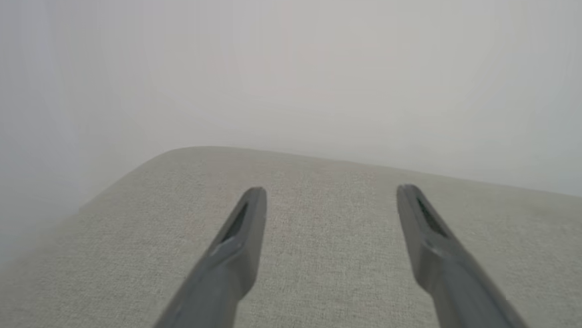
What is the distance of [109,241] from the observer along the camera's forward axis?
34.8cm

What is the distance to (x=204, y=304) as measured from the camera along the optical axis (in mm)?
73

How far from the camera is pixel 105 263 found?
0.319m

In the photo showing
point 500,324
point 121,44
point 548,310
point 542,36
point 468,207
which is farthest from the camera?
point 121,44

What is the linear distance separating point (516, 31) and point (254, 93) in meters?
0.497

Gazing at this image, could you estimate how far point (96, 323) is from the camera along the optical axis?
0.863ft

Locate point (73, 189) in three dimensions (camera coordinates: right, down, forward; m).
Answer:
(-0.508, 0.058, 0.838)

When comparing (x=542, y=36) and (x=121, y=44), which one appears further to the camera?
(x=121, y=44)

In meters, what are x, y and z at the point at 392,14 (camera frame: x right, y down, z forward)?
(0.176, -0.264, 0.548)

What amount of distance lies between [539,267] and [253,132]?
0.539 metres

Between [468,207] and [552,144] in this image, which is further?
[552,144]

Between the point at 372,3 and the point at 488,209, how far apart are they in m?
0.388

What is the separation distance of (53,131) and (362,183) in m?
0.703

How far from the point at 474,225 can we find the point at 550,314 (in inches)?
4.70

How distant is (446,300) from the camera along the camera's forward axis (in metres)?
0.068

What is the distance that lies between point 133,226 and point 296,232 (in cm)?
17.1

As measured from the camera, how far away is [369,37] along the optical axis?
572 mm

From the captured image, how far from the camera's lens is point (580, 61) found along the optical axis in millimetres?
521

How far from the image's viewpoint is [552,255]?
313mm

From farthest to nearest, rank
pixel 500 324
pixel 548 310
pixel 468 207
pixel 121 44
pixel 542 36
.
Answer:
pixel 121 44 > pixel 542 36 > pixel 468 207 > pixel 548 310 > pixel 500 324

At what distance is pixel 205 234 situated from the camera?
1.138 ft

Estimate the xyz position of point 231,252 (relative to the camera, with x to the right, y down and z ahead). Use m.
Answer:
(-0.015, 0.022, 0.086)

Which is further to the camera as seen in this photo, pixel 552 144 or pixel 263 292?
pixel 552 144
